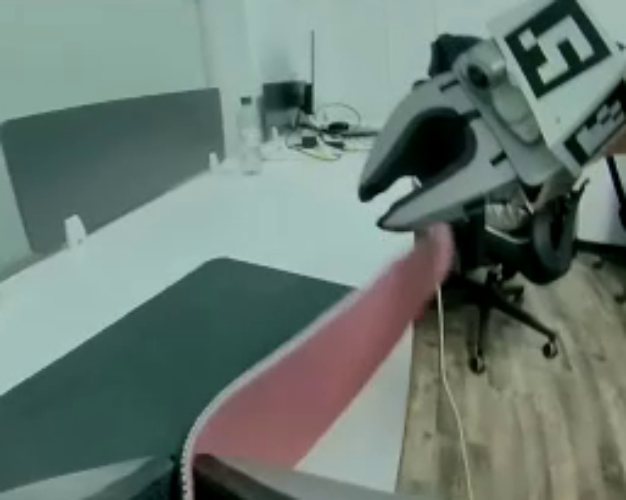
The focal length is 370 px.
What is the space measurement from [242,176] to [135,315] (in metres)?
0.704

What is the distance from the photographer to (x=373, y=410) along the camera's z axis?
1.013 feet

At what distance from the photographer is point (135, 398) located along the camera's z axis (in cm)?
28.4

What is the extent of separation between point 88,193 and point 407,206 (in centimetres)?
60.0

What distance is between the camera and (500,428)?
122.9cm

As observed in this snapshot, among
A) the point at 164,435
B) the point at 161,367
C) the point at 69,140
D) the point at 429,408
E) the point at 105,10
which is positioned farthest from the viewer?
the point at 429,408

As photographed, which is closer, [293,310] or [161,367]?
[161,367]

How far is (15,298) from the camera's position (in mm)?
412

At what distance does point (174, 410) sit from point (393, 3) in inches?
103.47

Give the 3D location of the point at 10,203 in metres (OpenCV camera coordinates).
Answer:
(-0.694, -0.126, 0.669)

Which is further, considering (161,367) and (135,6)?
(135,6)

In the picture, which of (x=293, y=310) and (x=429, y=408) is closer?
(x=293, y=310)

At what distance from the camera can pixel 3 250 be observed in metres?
0.654

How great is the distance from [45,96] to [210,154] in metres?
0.520

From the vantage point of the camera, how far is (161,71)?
48.31 inches

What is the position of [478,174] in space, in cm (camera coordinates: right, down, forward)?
(11.4, -5.1, 26.1)

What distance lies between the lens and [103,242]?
608mm

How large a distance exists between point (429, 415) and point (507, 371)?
1.475ft

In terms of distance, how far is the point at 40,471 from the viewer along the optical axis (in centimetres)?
19.2

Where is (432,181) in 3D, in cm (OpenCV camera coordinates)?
(8.6, -4.8, 27.6)

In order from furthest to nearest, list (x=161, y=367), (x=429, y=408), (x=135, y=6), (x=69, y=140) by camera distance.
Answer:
(x=429, y=408) → (x=135, y=6) → (x=69, y=140) → (x=161, y=367)

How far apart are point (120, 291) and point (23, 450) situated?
0.893 ft

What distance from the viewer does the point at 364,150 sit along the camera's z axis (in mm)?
1421
